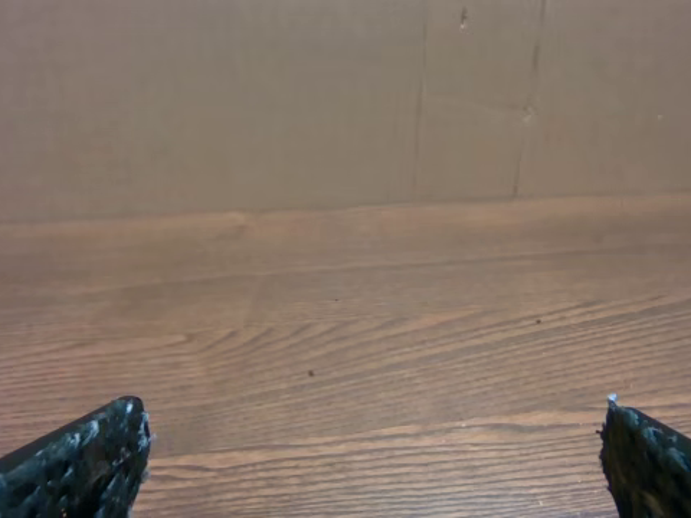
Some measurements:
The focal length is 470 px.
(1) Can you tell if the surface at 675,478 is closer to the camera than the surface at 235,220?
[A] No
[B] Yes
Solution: [B]
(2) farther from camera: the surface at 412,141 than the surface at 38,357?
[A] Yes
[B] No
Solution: [A]
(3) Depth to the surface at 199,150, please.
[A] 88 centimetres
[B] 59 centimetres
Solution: [B]
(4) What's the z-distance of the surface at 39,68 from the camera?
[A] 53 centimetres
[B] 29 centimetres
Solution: [A]
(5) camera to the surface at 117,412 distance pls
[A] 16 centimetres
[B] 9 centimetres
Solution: [B]
